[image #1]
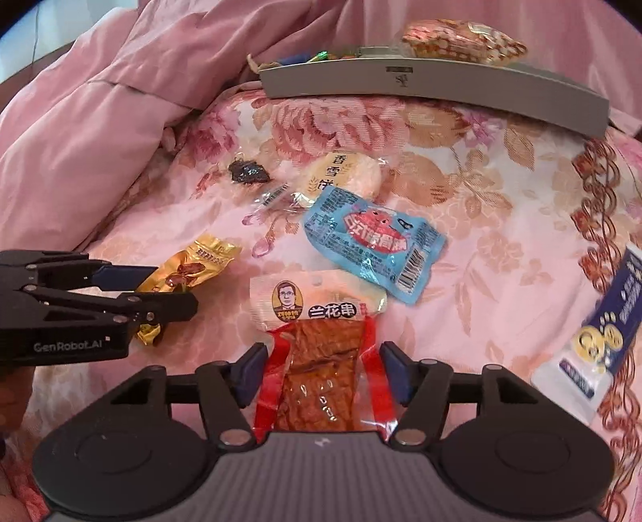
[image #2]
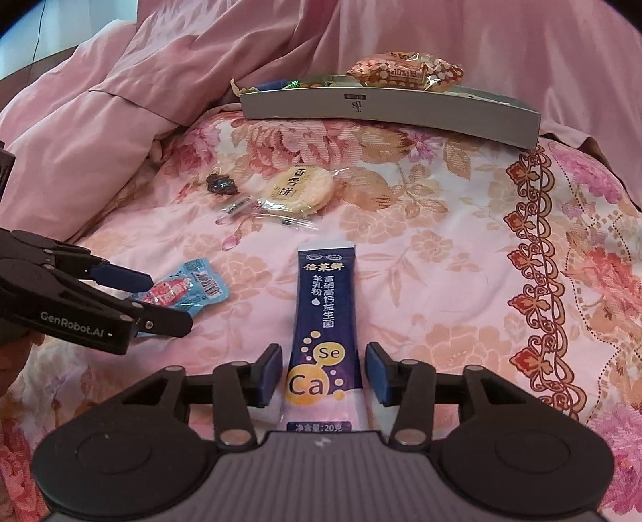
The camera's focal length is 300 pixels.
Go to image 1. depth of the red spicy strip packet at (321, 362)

about 128 mm

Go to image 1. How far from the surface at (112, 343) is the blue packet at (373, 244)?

about 154 mm

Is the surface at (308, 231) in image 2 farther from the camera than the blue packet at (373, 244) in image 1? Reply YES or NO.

YES

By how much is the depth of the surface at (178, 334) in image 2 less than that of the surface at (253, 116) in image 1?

126 mm

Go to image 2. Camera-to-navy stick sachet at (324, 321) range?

about 148 mm

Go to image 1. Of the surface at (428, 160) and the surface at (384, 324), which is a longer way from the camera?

the surface at (428, 160)

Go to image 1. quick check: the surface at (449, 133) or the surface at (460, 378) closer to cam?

the surface at (460, 378)

